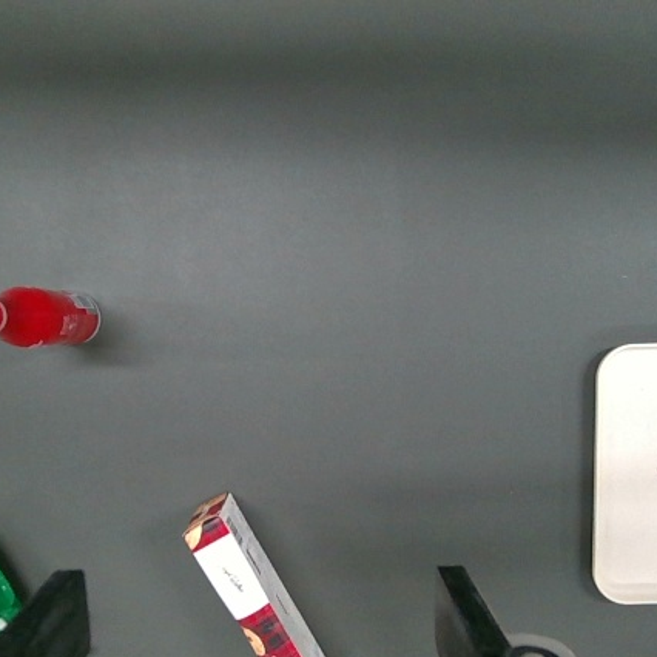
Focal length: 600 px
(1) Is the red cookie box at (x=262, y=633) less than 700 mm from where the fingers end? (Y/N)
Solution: Y.
